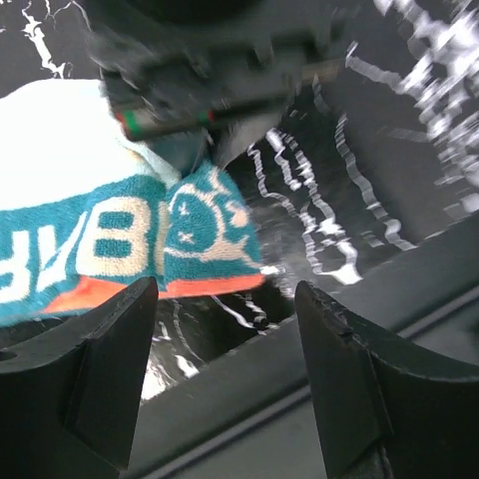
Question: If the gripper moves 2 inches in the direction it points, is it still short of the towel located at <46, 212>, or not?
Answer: yes

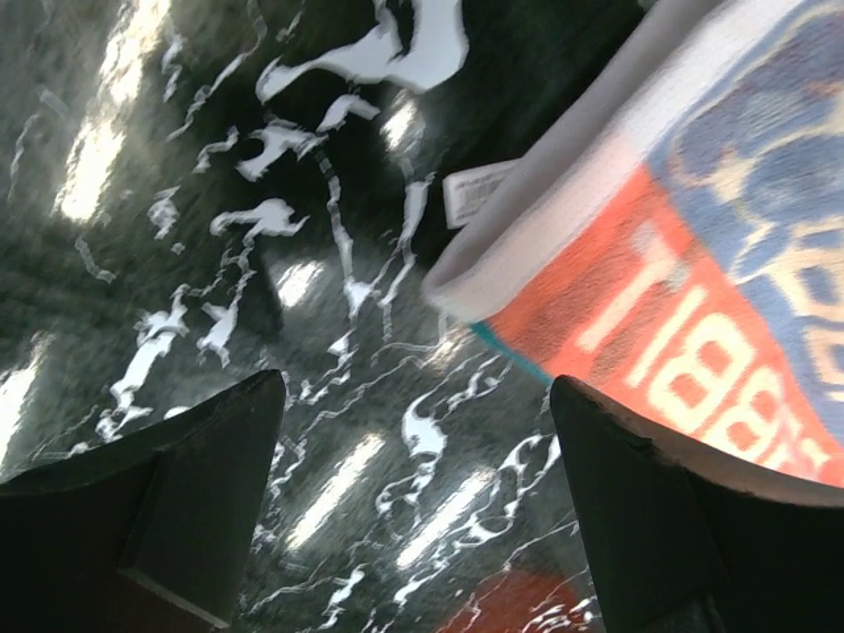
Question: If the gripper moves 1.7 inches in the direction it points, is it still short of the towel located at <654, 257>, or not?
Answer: no

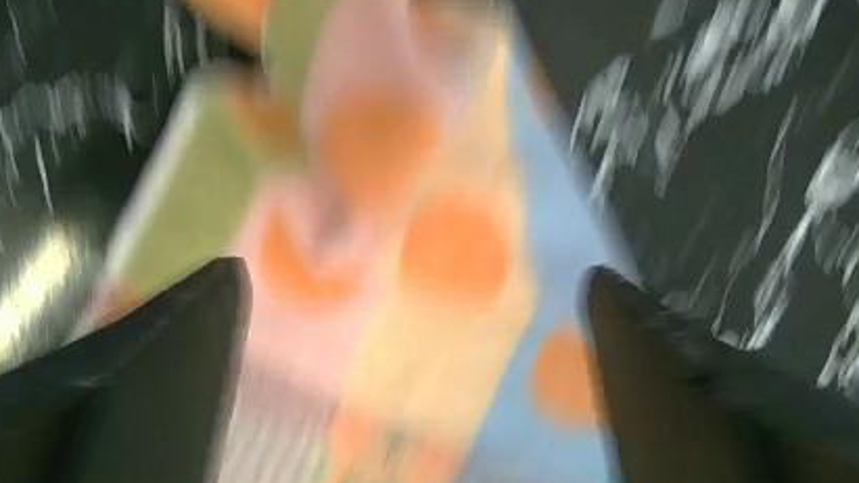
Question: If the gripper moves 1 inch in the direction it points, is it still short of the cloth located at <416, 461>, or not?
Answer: yes

